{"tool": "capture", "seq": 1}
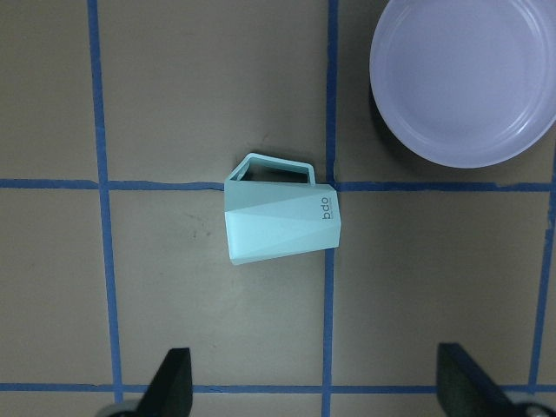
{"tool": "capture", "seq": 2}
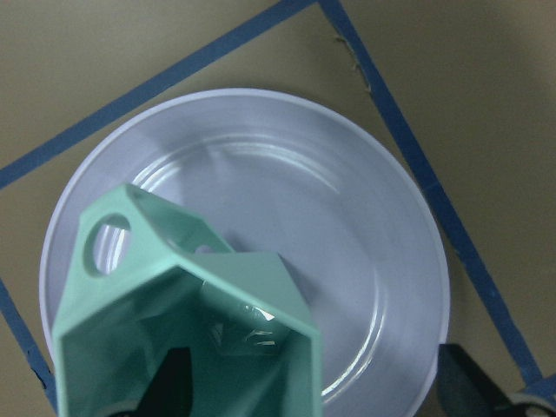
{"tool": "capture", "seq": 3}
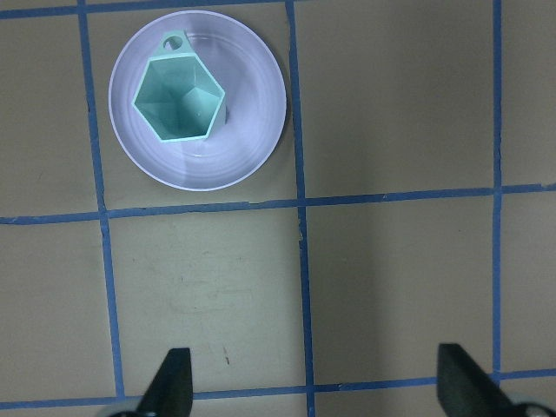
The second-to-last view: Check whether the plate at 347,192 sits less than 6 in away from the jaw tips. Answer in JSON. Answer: {"estimate": true}
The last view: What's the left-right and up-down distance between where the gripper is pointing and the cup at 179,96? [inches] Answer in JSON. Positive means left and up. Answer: {"left_in": 5.2, "up_in": 6.0}
